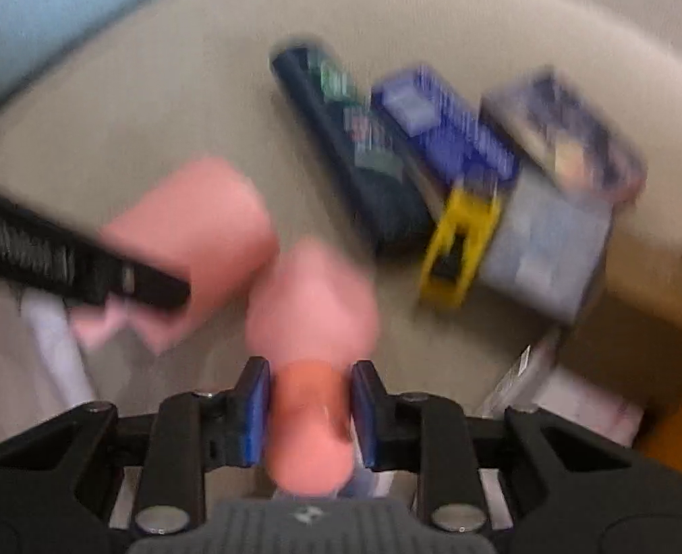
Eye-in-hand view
### Estimate how far from the lens the round bottle at (199, 218) is.
roughly 7.5in

### Work out how far pixel (426, 272) is from the camera's viewpoint.
roughly 7.7in

### Where along the depth axis is pixel (527, 277), counting from the camera?
roughly 7.2in

### Is pixel (111, 364) more remote from the camera than pixel (60, 505)? Answer yes or no.
yes

